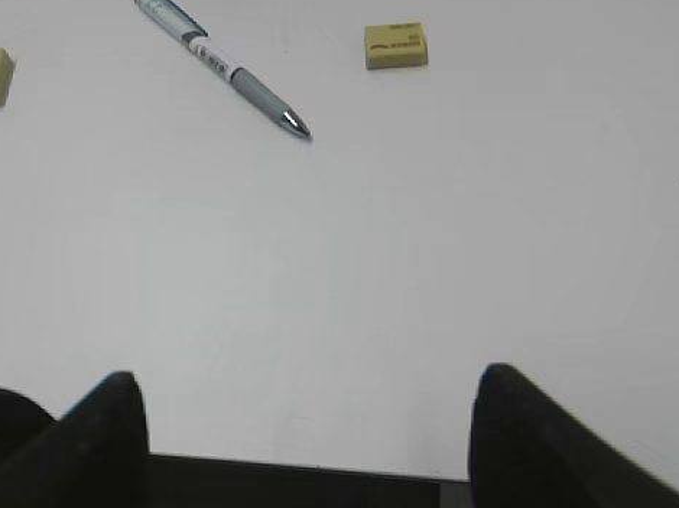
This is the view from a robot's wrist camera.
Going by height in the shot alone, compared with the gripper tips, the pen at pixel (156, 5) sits higher.
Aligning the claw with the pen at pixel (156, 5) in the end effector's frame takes 8.0 cm left and 4.6 cm up.
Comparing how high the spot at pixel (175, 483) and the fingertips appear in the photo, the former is lower.
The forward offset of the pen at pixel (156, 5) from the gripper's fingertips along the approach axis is 33.4 cm.
